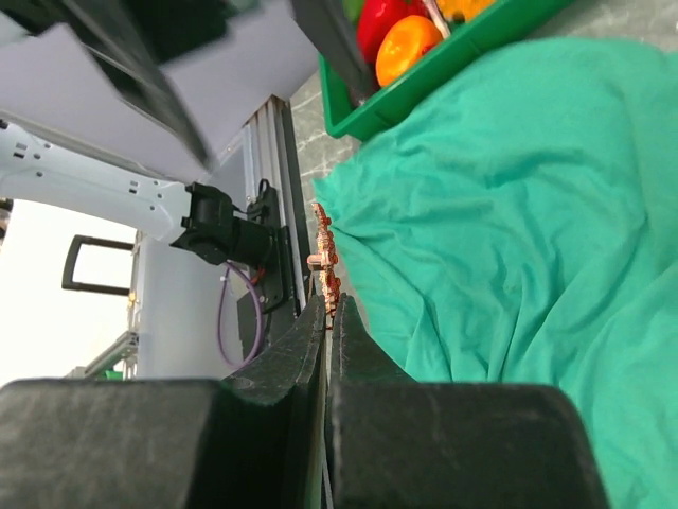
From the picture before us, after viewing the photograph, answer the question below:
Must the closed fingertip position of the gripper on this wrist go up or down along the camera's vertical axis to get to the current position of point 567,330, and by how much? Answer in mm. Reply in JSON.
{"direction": "down", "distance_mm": 39}

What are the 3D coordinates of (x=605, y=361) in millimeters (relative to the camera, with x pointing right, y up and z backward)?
(180, -76, -287)

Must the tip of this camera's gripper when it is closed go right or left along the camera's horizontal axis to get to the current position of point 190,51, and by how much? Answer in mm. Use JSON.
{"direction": "left", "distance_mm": 68}

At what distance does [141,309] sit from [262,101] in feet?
1.76

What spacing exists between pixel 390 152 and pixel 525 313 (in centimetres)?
24.7

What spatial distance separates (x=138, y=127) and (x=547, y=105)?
69.9 cm

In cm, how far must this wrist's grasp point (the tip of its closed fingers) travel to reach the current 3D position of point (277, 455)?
9.5

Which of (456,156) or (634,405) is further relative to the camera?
(456,156)

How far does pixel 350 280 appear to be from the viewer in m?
0.49

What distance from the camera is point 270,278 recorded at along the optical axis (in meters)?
0.59

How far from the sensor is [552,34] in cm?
39.1

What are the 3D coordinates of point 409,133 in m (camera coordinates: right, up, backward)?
(0.069, 0.132, -0.460)

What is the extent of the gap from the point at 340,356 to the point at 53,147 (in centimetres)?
47.1

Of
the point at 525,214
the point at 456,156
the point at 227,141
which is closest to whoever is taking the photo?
the point at 525,214

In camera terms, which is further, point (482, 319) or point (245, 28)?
point (245, 28)

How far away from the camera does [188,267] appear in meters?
0.81

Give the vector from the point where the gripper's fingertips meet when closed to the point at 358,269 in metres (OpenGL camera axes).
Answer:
(0.018, -0.002, -0.331)

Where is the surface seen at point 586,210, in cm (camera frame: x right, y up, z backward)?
(18.6, 3.2, -32.1)

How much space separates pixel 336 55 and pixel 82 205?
0.40 meters

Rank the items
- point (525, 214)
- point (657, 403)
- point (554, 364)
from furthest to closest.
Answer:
1. point (525, 214)
2. point (554, 364)
3. point (657, 403)

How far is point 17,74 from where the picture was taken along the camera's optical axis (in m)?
0.64

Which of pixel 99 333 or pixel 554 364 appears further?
pixel 99 333

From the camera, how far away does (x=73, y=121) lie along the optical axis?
2.391ft

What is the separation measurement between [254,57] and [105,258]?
1.07 metres

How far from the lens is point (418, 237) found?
1.426ft

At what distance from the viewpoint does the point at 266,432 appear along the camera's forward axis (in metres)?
0.05

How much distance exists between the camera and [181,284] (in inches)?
32.00
